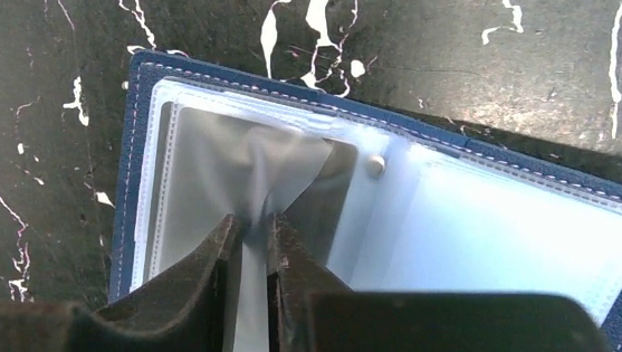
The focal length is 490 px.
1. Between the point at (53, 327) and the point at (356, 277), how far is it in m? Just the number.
0.125
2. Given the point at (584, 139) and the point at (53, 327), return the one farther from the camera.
point at (584, 139)
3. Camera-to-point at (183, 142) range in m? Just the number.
0.149
